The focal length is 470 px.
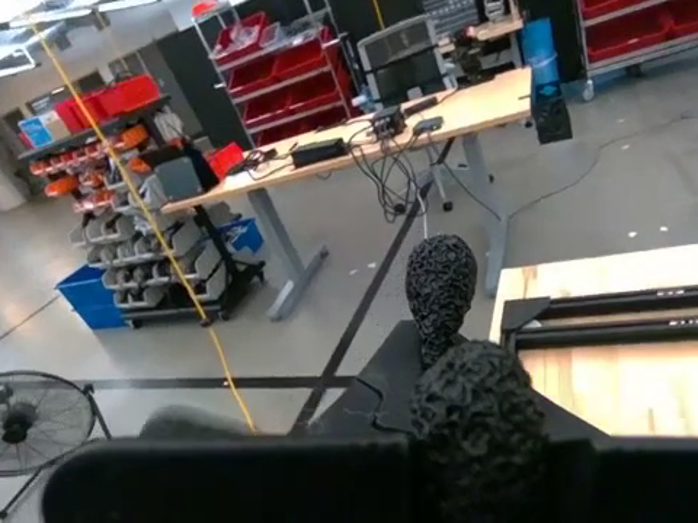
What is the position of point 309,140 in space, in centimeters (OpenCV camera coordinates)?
(-19.3, -59.8, 234.8)

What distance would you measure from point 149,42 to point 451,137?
183.43 inches

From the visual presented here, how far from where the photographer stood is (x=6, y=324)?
12.927 ft

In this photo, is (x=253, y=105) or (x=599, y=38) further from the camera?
(x=253, y=105)

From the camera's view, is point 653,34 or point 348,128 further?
point 653,34

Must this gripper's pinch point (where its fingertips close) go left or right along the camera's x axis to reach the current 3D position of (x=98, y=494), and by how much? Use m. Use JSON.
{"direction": "left", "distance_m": 0.037}

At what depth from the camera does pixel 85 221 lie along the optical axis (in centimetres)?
296.9

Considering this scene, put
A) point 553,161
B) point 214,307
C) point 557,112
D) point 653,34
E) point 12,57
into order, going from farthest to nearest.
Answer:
point 12,57
point 653,34
point 553,161
point 214,307
point 557,112

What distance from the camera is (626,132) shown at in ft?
10.014

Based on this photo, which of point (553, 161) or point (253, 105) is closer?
point (553, 161)

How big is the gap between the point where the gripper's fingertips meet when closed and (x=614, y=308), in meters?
0.538

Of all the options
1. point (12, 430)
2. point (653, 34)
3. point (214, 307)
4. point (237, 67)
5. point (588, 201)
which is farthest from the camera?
point (237, 67)

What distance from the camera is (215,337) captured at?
2650 millimetres

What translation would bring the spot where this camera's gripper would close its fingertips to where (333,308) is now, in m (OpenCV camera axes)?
(-0.096, 0.236, 2.453)

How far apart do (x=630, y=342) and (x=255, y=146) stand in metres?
5.144

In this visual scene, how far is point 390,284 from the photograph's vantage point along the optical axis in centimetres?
255.9

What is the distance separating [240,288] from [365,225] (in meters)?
0.950

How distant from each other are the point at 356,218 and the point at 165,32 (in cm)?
337.3

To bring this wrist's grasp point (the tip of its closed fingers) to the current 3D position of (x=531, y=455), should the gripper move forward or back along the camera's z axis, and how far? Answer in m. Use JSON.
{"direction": "back", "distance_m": 0.063}

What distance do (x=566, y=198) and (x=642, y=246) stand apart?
679mm

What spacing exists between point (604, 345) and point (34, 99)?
6720 mm

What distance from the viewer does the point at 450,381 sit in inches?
2.61

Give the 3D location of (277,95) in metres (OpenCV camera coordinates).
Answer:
(-0.743, -1.736, 4.982)

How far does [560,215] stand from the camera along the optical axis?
2481mm

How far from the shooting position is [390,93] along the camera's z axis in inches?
116.08

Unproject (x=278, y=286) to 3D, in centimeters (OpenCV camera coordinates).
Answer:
(-44.1, 16.2, 302.4)

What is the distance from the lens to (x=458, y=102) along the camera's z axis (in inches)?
82.40
